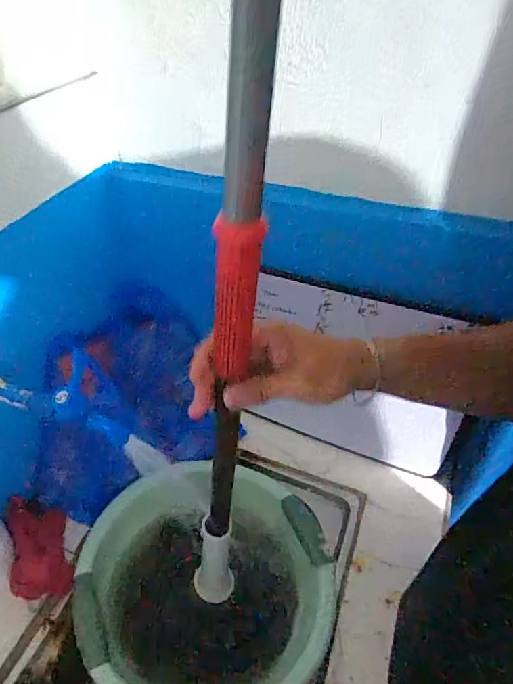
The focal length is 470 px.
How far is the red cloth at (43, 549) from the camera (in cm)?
67.2
